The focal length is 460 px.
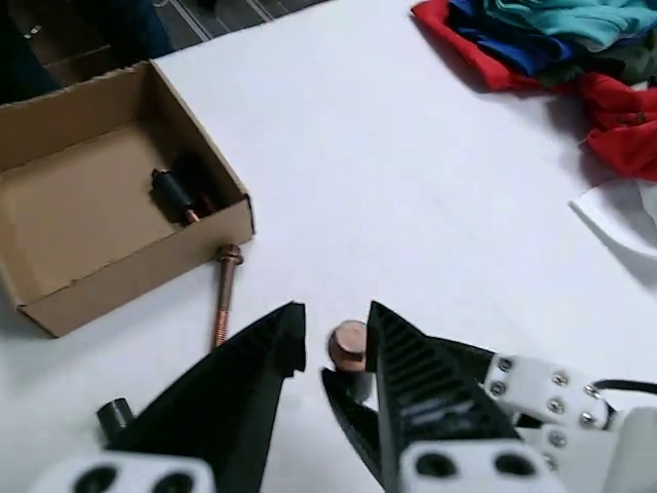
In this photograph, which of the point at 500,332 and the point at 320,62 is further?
the point at 320,62

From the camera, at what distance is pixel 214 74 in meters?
0.439

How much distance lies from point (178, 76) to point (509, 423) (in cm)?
43.5

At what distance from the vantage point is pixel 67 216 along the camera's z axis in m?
0.345

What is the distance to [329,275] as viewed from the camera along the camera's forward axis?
1.100 ft

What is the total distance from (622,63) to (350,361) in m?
0.426

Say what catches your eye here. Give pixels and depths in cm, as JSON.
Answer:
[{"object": "loose bolt", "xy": [223, 299], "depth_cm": 30.9}]

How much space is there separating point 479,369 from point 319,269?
18.6 cm

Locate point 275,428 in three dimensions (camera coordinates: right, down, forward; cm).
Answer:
(-3.2, 10.9, 28.0)

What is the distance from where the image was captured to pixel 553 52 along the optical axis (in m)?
0.422

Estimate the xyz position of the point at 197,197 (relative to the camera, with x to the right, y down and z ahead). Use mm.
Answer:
(-98, -37, 345)

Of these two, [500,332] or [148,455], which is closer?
[148,455]

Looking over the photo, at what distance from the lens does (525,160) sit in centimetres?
40.9

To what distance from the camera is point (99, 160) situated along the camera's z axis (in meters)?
0.373

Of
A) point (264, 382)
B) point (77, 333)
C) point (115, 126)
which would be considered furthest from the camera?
point (115, 126)

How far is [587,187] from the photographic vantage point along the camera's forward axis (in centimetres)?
39.8

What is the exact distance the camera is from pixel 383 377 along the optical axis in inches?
3.99
